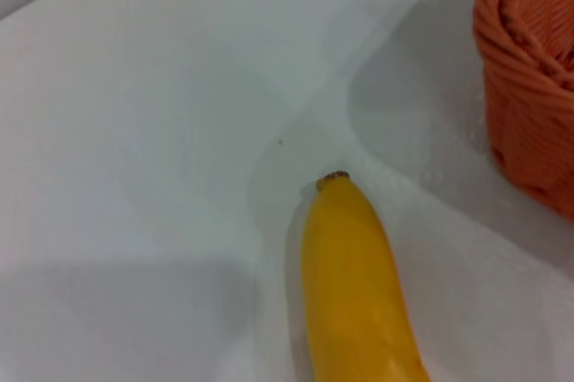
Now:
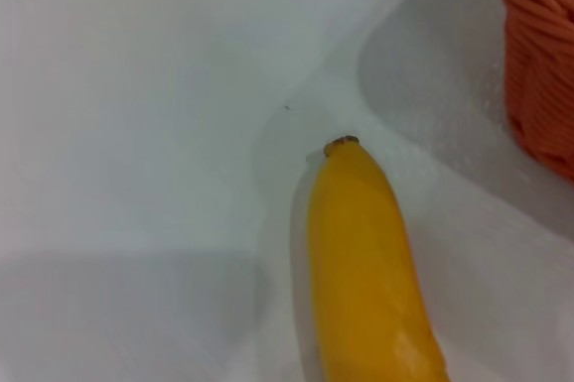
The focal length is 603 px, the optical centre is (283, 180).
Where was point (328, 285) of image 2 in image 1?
[322, 317]
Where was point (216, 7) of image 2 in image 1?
[212, 44]
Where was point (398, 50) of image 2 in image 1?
[386, 83]
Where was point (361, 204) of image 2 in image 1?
[352, 239]
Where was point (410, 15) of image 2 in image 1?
[397, 49]
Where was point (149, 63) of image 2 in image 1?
[148, 101]
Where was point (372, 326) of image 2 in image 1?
[364, 358]
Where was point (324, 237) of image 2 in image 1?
[317, 271]
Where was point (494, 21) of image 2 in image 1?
[477, 53]
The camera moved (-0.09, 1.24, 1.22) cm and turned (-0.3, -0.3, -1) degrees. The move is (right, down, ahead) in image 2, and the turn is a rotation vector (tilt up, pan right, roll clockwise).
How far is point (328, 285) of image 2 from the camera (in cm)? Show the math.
Match in image 1: (322, 317)
Lens distortion: small
With the camera's turn undone = (322, 317) rotated by (0.3, 0.3, 1) degrees = (323, 314)
Shift in y = 314 - 285 = 29 px
Pixels from centre = 314 - 180 = 134 px
Depth = (focal length * move down - pixels from centre * move ahead) / shift = (603 * 1.24 - 134 * 1.22) / 29 = (747.72 - 163.48) / 29 = 584.24 / 29 = 20.1 cm
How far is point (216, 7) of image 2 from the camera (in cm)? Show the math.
Match in image 1: (212, 44)
Lens distortion: small
With the camera's turn undone = (212, 44) rotated by (0.3, 0.3, 1) degrees = (218, 40)
Shift in y = 40 - 7 = 33 px
Pixels from centre = 40 - 180 = -140 px
Depth = (focal length * move down - pixels from centre * move ahead) / shift = (603 * 1.24 - (-140) * 1.22) / 33 = (747.72 - (-170.8)) / 33 = 918.52 / 33 = 27.8 cm
